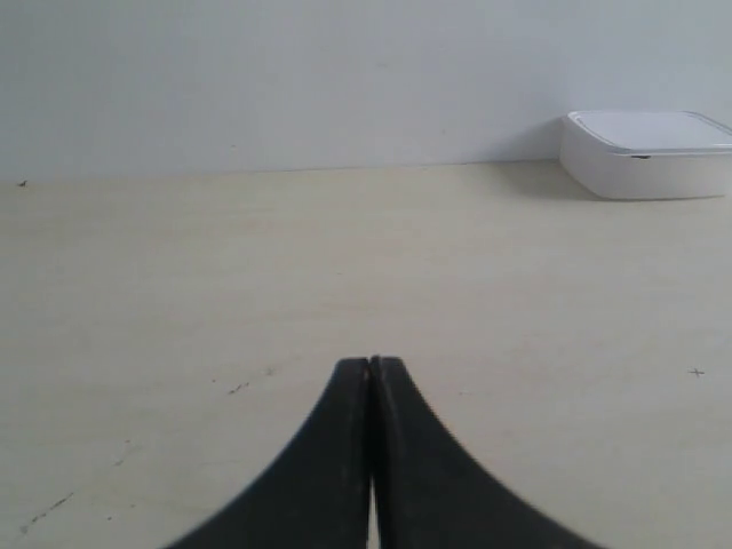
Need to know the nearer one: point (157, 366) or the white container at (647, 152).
Point (157, 366)
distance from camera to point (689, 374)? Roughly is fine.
38 cm
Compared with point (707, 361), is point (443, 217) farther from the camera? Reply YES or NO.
YES
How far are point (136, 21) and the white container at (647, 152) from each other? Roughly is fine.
53 cm
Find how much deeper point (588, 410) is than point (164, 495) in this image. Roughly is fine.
6 cm
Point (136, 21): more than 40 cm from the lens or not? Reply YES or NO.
YES
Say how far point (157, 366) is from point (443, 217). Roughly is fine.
31 cm
